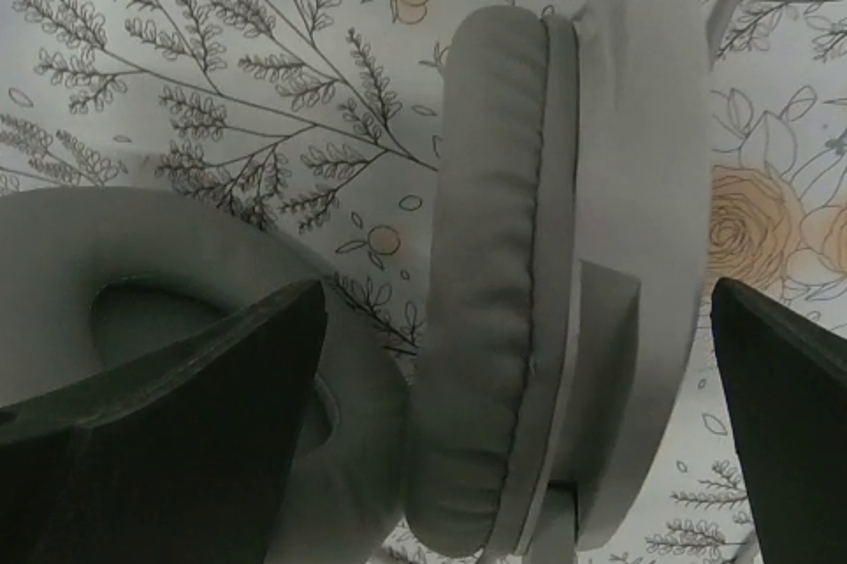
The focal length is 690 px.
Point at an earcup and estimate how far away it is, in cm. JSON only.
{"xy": [492, 357], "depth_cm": 12.3}
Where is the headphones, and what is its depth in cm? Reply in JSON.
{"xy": [519, 443], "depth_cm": 12.5}
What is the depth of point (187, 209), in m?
0.188
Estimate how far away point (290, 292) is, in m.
0.131
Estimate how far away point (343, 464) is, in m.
0.153
